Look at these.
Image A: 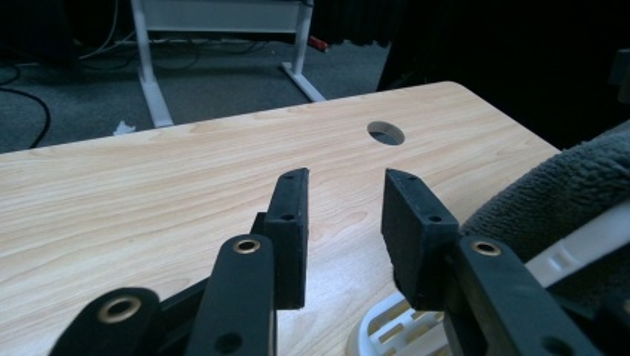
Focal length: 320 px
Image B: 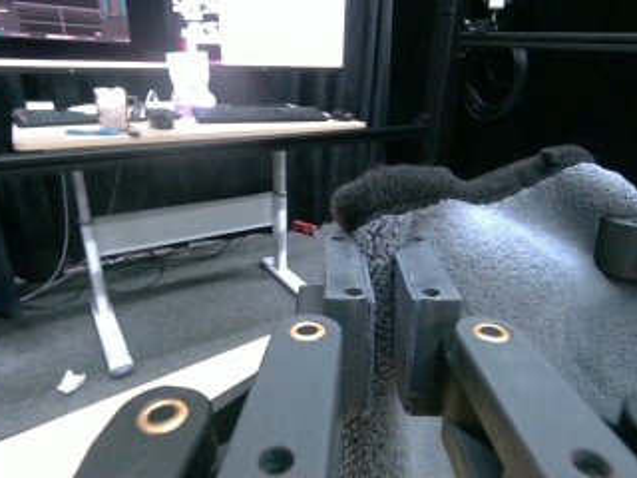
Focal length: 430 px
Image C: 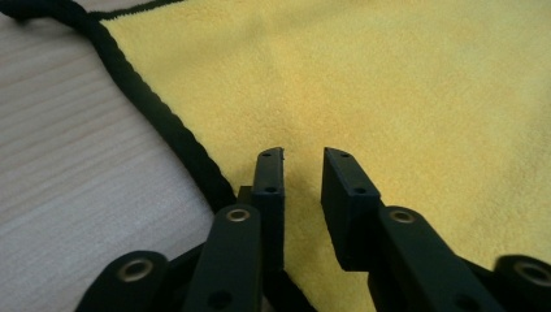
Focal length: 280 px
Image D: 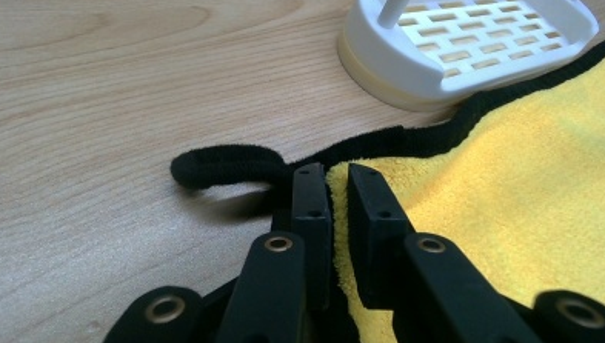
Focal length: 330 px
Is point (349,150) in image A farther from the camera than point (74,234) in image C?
yes

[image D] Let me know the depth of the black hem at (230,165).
9.1 cm

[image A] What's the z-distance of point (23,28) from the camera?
111.9 cm

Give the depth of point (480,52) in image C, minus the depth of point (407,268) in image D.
11.5 cm

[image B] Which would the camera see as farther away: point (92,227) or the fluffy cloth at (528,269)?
point (92,227)

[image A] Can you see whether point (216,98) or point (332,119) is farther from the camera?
point (216,98)

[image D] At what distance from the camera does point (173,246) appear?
9.6 cm

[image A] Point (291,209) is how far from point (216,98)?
146.3 cm

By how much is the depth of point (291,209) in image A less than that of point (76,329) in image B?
143.4 cm

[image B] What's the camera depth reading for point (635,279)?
16.1 cm

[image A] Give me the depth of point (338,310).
23.2 cm

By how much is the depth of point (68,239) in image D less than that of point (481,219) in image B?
6.1 cm

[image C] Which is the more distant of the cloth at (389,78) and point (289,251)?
the cloth at (389,78)

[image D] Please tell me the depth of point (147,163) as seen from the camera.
10.6 cm

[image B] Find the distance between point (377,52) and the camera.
222.5 cm

